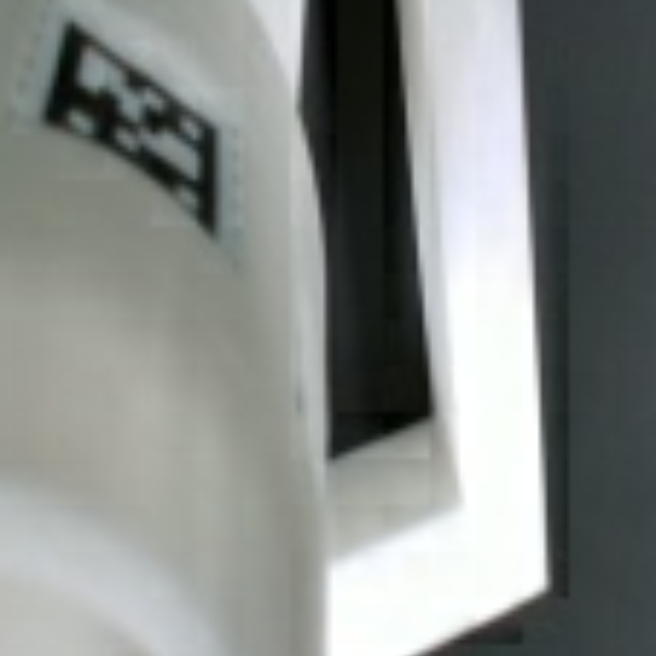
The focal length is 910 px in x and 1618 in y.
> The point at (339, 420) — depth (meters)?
It's about 0.237 meters away.
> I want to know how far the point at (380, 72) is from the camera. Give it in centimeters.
22.2 centimeters or so.
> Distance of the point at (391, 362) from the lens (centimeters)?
23.6 centimeters from the camera.
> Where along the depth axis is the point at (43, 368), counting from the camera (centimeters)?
8.8 centimeters, roughly.
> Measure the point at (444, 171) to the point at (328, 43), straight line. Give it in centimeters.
3.9 centimeters or so.
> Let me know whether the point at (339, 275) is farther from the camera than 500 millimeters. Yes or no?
no
